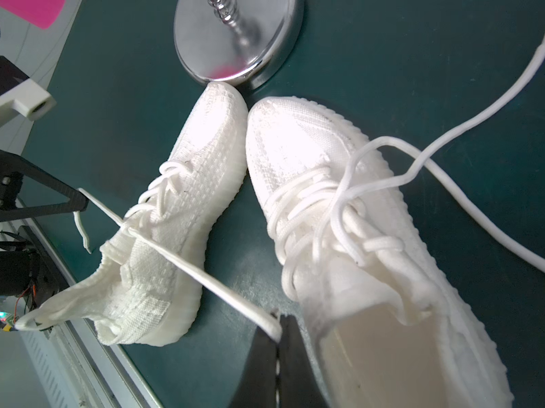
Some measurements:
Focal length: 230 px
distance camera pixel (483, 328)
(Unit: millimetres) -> 139mm
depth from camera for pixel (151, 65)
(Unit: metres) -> 0.337m
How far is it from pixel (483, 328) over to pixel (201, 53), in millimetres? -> 330mm
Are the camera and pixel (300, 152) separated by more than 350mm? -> no
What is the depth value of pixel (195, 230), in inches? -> 8.3in
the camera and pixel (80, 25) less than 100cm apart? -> yes
